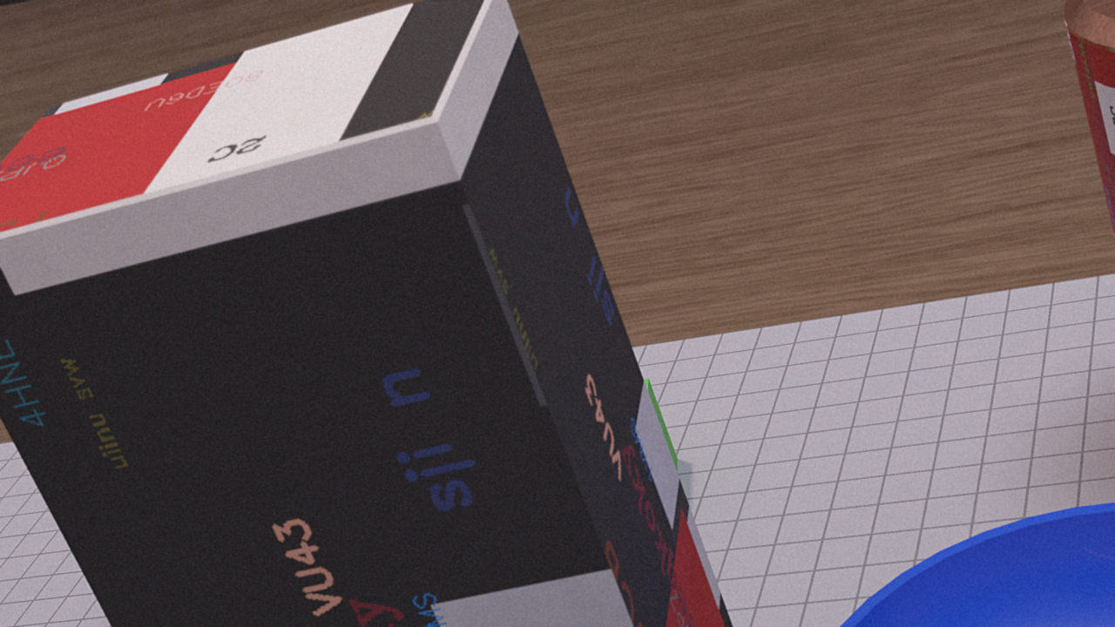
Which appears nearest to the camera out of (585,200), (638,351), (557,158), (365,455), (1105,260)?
(365,455)

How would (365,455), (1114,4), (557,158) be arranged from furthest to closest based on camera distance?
(1114,4), (557,158), (365,455)

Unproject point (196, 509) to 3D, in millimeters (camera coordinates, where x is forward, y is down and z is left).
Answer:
(355, 35, 64)

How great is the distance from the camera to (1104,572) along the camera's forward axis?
404 mm

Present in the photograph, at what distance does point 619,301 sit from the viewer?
2559 mm

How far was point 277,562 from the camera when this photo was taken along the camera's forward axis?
1.177ft

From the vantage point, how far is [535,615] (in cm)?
35.7

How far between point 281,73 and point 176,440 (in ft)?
0.225

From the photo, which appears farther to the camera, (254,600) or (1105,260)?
(1105,260)

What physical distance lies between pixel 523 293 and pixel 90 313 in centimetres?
7.4

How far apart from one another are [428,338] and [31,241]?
68mm

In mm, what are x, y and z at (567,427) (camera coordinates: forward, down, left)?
(344, 20, -2)

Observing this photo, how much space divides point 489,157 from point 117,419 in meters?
0.080

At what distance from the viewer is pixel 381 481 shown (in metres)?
0.347

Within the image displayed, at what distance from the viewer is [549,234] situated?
1.185 feet

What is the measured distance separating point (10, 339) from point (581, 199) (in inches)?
100.66

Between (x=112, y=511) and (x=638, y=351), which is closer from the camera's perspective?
(x=112, y=511)

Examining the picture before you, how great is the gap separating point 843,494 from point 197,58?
3.894 m

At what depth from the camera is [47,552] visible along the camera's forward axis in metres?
0.596

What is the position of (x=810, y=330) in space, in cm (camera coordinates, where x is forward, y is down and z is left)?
(56.1, 0.5, -7.1)

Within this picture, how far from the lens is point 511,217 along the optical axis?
0.340 meters

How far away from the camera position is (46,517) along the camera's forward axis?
0.617m
